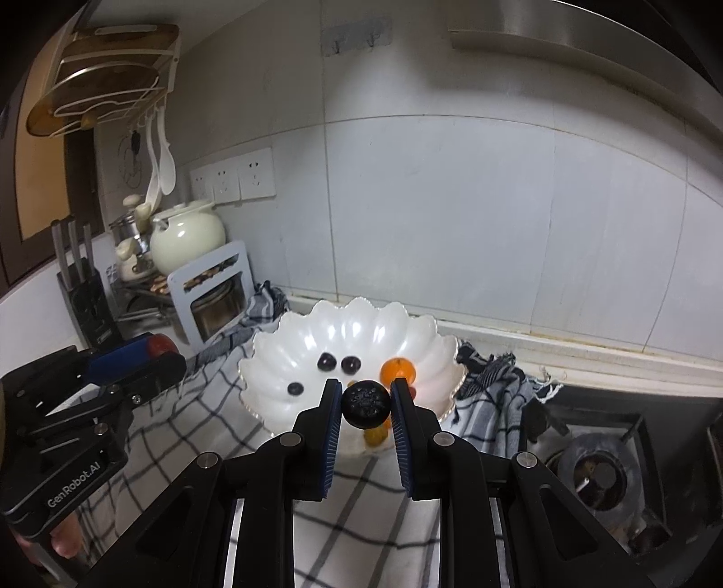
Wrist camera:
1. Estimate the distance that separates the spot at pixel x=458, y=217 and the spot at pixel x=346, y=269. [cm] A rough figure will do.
My estimate is 21 cm.
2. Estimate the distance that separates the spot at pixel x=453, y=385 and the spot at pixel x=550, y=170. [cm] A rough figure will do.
My estimate is 31 cm.
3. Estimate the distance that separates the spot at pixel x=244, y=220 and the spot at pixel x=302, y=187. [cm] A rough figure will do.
My estimate is 16 cm.
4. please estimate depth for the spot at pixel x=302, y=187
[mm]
I'd say 422 mm.
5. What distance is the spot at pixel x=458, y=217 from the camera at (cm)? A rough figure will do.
The depth is 36 cm.
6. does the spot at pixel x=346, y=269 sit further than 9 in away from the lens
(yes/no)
Yes.
